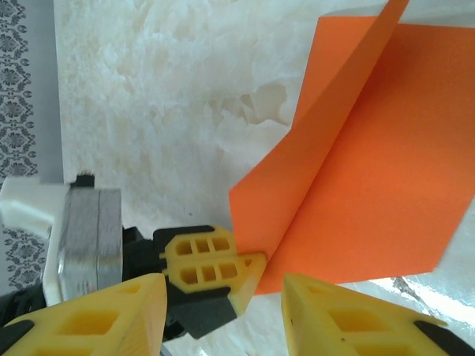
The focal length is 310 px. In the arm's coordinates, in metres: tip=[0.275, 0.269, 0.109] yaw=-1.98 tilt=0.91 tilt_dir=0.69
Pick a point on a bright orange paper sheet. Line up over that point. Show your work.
Bright orange paper sheet: pixel (360, 196)
Where the gripper would land: (370, 228)
Error right in the image ≈ -0.006 m
Error up in the image ≈ 0.016 m
Image right, in the arm's axes = (cos(yaw), sin(yaw)) = (cos(-1.98), sin(-1.98)) = (-0.398, -0.917)
Image up, in the arm's axes = (-sin(yaw), cos(yaw)) = (0.917, -0.398)
Move = error right * image right + error up * image up = -0.006 * (-0.398, -0.917) + 0.016 * (0.917, -0.398) = (0.017, -0.001) m
Target = tip + move = (0.275, 0.269) + (0.017, -0.001) = (0.292, 0.268) m
Length of the move = sqrt(0.017^2 + (-0.001)^2) = 0.017 m
Lined up before moving (within 0.02 m)? 0.017 < 0.02, so yes
